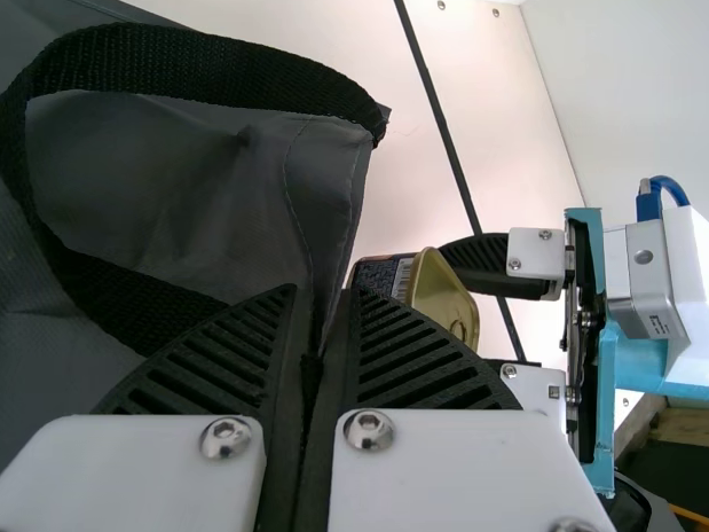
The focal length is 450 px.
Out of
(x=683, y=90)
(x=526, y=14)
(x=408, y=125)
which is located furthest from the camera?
(x=526, y=14)

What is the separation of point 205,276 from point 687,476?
2.296m

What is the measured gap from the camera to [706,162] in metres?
0.632

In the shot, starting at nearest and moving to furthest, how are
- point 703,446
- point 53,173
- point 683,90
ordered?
1. point 53,173
2. point 683,90
3. point 703,446

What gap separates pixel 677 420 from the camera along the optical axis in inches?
86.01

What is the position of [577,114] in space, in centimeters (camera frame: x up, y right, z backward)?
(25.5, 37.5, -74.0)

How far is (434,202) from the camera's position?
54.0cm

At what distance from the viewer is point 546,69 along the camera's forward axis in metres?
0.753

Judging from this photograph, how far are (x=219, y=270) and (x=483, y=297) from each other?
38.1 centimetres

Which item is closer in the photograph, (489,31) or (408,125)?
(408,125)

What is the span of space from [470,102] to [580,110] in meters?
0.246

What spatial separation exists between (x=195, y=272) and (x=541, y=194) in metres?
0.577

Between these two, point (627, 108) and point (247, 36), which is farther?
point (627, 108)

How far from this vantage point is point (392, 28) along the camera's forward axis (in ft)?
1.808

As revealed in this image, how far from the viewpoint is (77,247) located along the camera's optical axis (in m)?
0.260

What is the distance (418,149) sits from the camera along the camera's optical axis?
1.773 feet

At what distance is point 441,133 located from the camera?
571 mm

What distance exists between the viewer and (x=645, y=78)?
0.656 m

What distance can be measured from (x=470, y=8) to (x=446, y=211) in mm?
344

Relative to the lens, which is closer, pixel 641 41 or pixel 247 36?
pixel 247 36

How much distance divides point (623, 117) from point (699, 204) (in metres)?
0.171

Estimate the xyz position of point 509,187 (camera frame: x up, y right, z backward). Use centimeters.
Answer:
(11.3, 22.2, -63.8)

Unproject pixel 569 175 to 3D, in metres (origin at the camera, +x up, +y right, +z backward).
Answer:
(0.153, 0.365, -0.751)
